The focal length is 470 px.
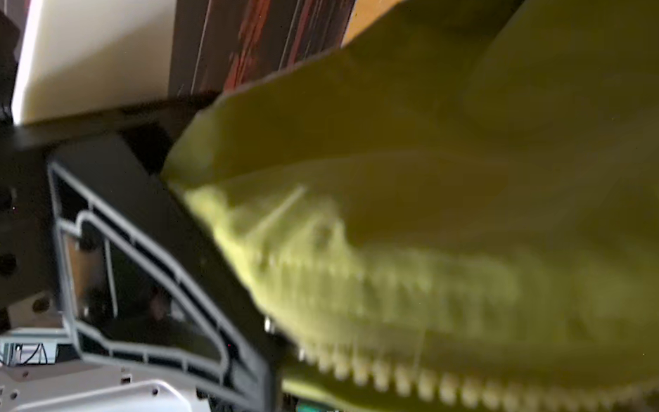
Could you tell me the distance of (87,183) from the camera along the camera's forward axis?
11.1 centimetres

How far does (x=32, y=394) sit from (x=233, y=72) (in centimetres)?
42.3

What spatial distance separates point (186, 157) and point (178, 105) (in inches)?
1.53

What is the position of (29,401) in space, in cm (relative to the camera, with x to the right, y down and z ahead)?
(-23.3, 14.2, 33.9)

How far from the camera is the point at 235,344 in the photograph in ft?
0.34

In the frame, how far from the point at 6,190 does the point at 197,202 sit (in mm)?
56

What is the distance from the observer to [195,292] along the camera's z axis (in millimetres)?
105

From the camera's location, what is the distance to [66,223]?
118 mm

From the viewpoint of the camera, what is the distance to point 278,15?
0.60m

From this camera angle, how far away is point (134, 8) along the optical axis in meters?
0.12

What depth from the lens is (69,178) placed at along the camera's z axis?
0.11m

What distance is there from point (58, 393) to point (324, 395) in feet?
1.13

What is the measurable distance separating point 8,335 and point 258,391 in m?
0.09

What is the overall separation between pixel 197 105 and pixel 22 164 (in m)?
0.06

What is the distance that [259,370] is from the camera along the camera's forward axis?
9.8 cm

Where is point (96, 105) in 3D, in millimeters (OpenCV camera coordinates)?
(-72, -29, 135)

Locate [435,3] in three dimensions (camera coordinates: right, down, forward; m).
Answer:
(0.047, -0.088, 0.225)

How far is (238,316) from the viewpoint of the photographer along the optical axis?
0.326ft
